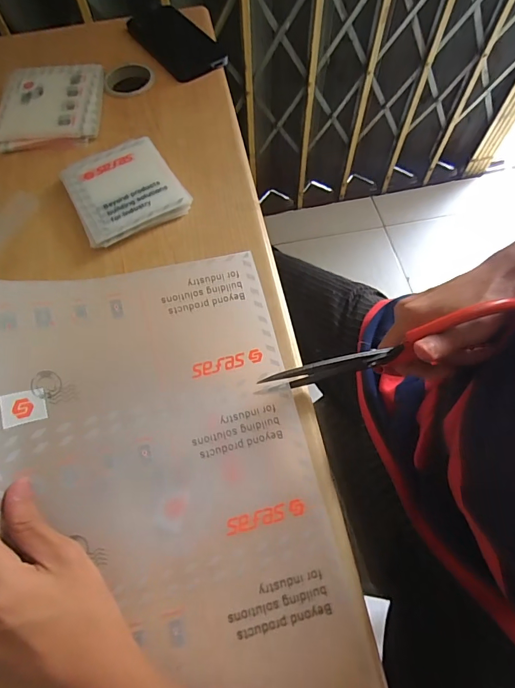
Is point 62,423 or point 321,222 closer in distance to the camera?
point 62,423

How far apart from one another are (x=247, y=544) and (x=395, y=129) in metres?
1.26

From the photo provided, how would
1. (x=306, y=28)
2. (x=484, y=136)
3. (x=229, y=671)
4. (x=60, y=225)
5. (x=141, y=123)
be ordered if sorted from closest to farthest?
(x=229, y=671) < (x=60, y=225) < (x=141, y=123) < (x=306, y=28) < (x=484, y=136)

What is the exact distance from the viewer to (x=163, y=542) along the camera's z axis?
0.28 m

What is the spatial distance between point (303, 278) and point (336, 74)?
2.517 ft

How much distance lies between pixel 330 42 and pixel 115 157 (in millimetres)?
786

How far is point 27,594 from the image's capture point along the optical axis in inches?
8.30

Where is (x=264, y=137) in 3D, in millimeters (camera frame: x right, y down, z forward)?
(19, -593, 1072)

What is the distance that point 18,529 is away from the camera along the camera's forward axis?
0.786ft

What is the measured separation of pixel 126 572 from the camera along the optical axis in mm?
269

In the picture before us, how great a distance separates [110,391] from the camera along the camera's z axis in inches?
11.16

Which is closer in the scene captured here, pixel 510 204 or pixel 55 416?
pixel 55 416

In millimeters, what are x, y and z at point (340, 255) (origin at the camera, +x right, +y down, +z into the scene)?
(273, -298, 1274)

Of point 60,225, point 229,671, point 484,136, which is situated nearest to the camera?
point 229,671

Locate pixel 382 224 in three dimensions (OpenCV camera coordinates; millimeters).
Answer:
(426, -410, 1305)

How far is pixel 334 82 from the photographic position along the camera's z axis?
1.03 meters

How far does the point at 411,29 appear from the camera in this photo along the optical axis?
0.88 m

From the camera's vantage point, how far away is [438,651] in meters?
0.47

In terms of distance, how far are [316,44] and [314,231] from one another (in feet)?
1.75

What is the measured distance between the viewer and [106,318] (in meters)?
0.29

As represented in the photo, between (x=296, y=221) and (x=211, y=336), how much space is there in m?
1.10

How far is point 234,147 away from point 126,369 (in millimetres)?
279

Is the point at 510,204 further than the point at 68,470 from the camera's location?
Yes
